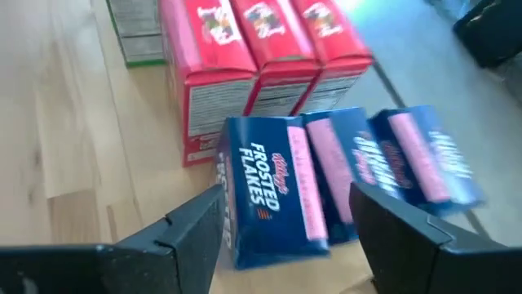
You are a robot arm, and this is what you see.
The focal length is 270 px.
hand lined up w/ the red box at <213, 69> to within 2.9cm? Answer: No
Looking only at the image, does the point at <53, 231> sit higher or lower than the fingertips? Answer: Lower.
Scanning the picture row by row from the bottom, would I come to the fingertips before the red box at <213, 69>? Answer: Yes.
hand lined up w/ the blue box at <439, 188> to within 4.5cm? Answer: No
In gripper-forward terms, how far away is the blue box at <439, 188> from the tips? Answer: Roughly 3.0cm.
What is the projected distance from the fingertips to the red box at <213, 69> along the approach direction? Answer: About 4.8cm.
